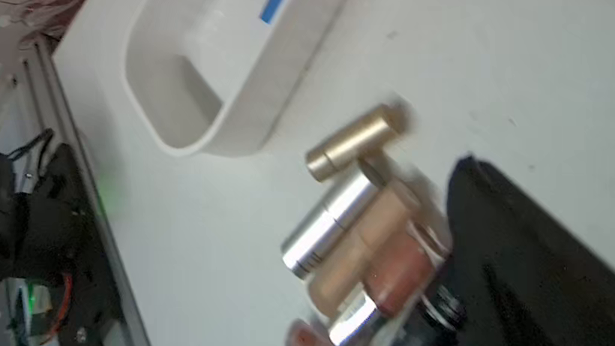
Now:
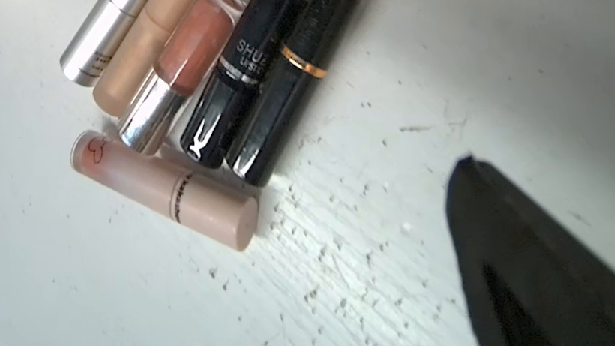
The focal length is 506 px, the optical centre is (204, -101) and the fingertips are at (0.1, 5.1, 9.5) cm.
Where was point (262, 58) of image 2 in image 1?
[461, 309]
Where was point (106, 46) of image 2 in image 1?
[320, 248]
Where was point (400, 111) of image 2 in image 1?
out of view
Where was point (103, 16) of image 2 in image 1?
[320, 221]
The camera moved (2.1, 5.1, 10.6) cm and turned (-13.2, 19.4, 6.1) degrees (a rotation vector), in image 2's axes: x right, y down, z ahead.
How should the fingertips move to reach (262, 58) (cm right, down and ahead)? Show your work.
Same point in image 1: (461, 309)
Lens distortion: small, but non-square pixels can throw off triangulation
Depth by eye: about 20.3 cm
Right of the camera: about 2.4 cm
Down from the camera: about 6.0 cm
From the fingertips = (right, down, depth) - fingertips = (2.4, 6.0, 20.3) - (0.1, 5.1, 9.5) = (2.3, 0.9, 10.8) cm
Between the fingers? no
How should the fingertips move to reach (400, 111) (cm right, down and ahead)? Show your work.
Same point in image 1: out of view, so can't triangulate
Depth by eye: about 18.7 cm
Right of the camera: about 7.2 cm
Down from the camera: about 7.3 cm
From the fingertips = (right, down, depth) - fingertips = (7.2, 7.3, 18.7) - (0.1, 5.1, 9.5) = (7.1, 2.2, 9.2) cm
Between the fingers? no
